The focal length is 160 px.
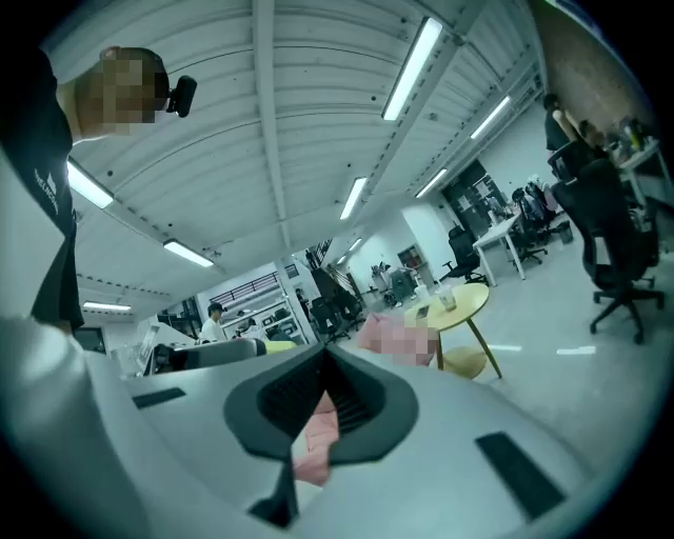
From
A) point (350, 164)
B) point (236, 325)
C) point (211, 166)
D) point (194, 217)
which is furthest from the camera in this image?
point (236, 325)

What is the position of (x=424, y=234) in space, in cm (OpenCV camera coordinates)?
(255.6, -95.7, 390.7)

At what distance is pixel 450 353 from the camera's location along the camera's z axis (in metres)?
0.917

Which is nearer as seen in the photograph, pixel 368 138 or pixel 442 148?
pixel 368 138

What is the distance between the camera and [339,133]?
1708 mm

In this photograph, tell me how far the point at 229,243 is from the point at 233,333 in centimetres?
223.2

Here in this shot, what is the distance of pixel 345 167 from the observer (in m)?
2.413

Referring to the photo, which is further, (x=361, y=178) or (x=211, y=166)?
(x=361, y=178)

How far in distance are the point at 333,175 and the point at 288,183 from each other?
2.596 feet

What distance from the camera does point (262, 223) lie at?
2.782m

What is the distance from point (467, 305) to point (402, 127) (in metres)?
2.604

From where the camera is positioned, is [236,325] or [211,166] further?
[236,325]

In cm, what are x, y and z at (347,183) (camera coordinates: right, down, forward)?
(31.2, -165.2, 284.0)

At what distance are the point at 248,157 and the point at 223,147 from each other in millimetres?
311

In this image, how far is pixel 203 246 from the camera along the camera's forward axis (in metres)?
2.453

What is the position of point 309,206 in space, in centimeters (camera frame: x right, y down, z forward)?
(-43.1, -124.4, 302.6)

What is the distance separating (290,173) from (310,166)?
30.9cm

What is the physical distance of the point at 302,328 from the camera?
366.2 centimetres

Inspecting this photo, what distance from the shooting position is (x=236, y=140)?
1.240 metres

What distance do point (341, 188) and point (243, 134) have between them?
2.044m

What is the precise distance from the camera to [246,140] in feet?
4.282

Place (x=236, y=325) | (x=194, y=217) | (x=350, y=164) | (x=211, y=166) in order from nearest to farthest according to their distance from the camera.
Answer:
(x=211, y=166) → (x=194, y=217) → (x=350, y=164) → (x=236, y=325)

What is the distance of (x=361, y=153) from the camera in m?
2.208
